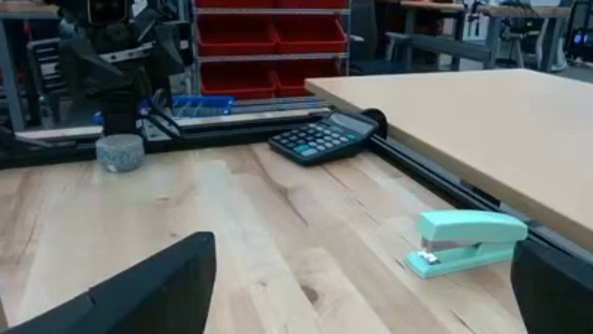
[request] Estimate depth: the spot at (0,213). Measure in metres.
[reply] 0.493
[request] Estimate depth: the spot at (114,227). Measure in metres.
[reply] 0.468
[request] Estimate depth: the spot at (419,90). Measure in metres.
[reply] 0.964
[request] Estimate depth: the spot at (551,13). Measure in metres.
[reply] 3.124
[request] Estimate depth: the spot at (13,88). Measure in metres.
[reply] 2.478
